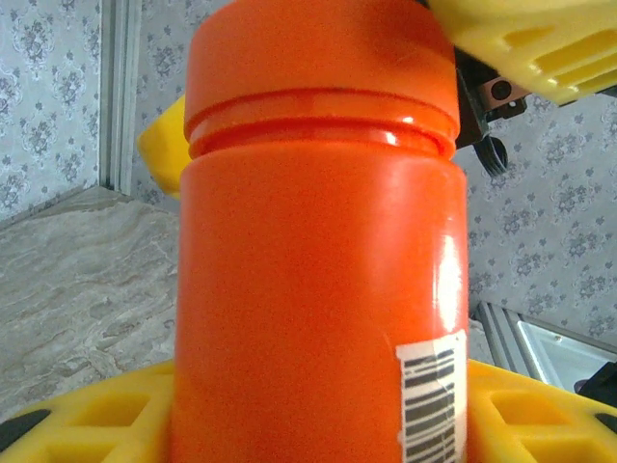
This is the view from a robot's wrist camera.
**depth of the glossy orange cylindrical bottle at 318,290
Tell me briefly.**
It's roughly 4.9 cm from the lens.

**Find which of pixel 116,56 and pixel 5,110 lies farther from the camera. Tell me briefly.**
Pixel 116,56 is farther.

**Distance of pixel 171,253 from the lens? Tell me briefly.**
I'd estimate 56.0 cm.

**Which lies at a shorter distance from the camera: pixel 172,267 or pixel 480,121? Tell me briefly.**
Pixel 480,121, by the look of it.

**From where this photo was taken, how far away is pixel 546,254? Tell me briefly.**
Pixel 546,254 sits about 64.0 cm away.

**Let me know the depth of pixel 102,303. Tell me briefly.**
44.3 cm or so.

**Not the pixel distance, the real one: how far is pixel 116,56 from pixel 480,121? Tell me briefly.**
Roughly 65.8 cm.

